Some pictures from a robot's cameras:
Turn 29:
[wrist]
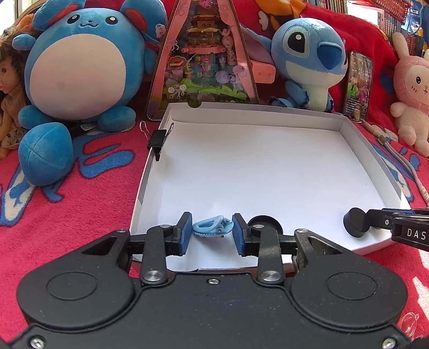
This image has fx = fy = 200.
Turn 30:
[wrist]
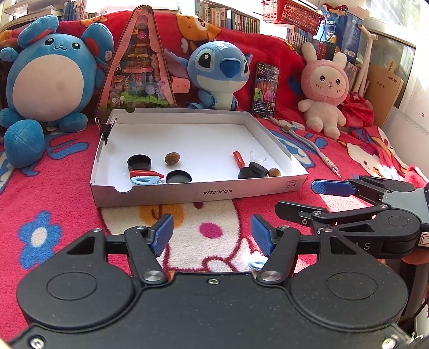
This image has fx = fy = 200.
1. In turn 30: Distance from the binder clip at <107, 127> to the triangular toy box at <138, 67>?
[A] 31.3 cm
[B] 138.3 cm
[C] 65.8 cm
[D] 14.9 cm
D
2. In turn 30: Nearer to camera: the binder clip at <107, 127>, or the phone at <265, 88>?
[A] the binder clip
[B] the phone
A
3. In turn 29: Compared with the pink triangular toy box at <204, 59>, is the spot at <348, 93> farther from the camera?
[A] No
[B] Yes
B
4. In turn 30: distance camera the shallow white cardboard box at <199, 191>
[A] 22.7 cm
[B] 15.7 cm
A
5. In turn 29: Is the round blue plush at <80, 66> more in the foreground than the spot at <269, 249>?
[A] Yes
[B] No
B
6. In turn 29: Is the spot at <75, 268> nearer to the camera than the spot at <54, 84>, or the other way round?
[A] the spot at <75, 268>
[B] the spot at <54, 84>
A
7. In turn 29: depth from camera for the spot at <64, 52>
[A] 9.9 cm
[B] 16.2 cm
B
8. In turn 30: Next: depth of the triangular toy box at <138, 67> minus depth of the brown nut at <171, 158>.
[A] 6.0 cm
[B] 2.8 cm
A
